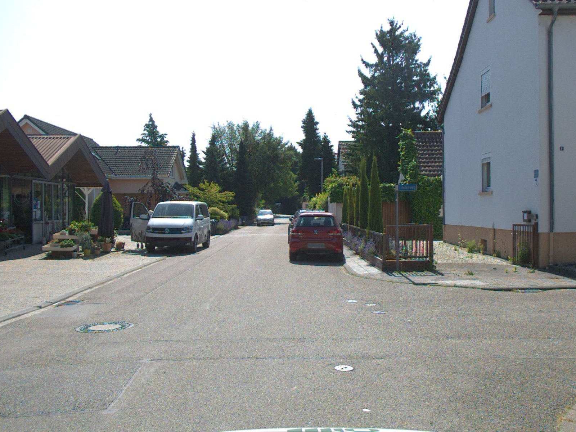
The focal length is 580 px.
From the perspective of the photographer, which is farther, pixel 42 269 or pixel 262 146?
pixel 262 146

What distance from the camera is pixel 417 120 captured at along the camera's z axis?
5465 cm

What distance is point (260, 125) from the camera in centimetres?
6705

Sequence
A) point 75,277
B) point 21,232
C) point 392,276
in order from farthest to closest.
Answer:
point 21,232, point 75,277, point 392,276

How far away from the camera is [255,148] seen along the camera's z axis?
65.5 m

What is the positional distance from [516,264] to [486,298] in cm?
609

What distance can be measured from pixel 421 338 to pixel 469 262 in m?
10.1

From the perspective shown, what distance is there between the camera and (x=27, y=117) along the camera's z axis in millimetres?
40306

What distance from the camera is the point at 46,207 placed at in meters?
25.8

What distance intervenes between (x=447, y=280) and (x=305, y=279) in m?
3.23

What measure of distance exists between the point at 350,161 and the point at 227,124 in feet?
57.9

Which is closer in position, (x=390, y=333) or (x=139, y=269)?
(x=390, y=333)

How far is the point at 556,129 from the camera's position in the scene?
49.0 feet

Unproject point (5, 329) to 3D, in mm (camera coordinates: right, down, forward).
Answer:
(-4066, 1557, 8481)

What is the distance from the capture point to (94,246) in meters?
22.6

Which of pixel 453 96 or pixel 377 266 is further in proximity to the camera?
pixel 453 96

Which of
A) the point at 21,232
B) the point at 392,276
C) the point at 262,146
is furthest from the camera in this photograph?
the point at 262,146

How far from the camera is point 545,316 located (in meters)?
8.59

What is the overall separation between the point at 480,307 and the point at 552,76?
817 centimetres

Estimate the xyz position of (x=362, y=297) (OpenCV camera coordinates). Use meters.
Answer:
(1.37, 1.43, 10.67)

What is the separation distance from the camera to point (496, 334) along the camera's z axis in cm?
725

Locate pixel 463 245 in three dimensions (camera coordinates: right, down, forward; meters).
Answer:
(6.43, 1.04, 21.20)

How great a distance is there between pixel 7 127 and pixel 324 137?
169 ft
